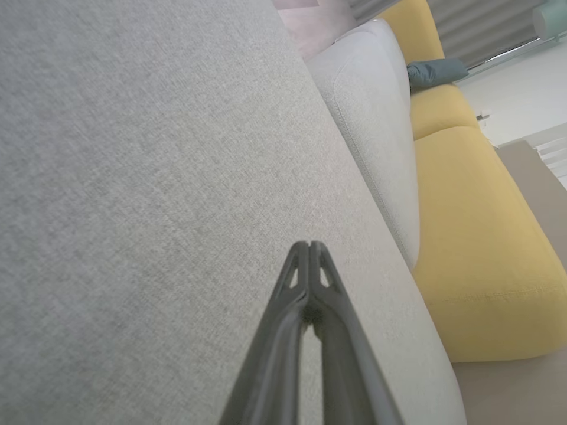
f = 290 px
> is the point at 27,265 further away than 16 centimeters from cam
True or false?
False
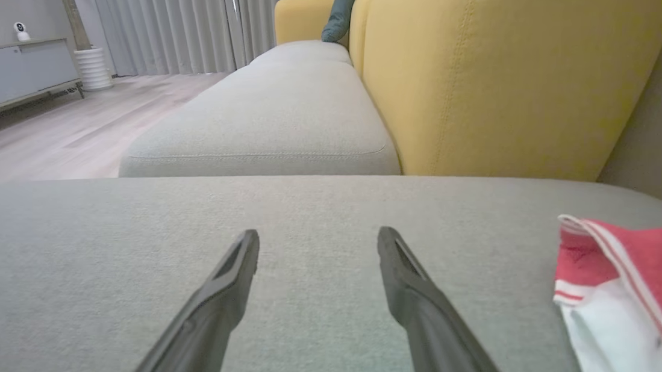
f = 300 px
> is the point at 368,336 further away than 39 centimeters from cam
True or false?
False
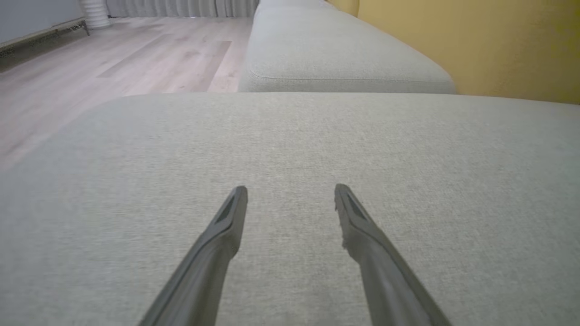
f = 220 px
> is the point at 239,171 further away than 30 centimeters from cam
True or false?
False
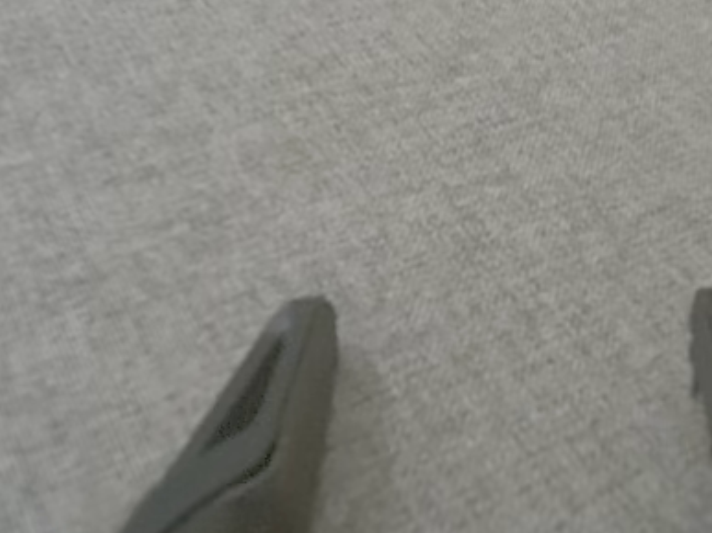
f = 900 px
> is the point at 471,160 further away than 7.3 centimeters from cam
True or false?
True
